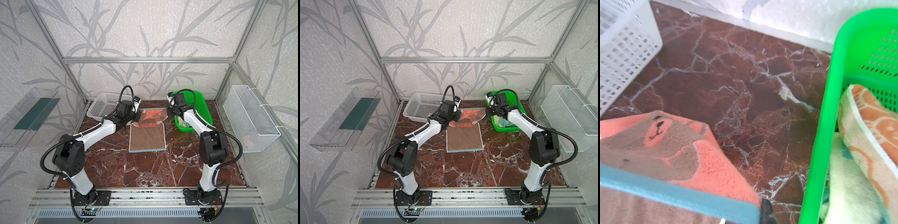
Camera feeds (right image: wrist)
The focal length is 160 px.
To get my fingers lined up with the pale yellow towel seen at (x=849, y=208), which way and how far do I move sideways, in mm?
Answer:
right 104 mm
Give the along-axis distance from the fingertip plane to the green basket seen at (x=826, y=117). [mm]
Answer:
87 mm
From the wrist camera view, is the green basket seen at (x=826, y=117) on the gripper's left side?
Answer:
no
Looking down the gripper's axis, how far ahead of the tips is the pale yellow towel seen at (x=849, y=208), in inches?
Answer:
2.1 in
